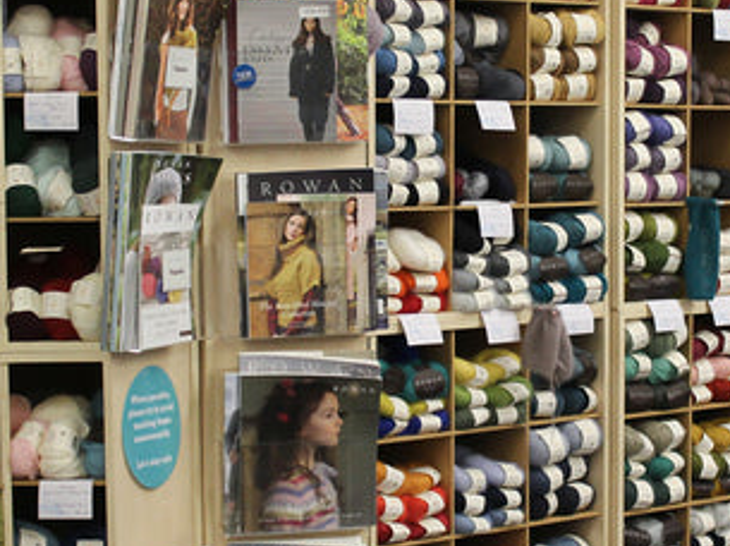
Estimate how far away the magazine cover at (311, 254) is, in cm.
332.6
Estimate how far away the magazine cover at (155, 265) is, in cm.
317.4
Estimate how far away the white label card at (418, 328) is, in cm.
416.8
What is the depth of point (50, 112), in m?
3.48
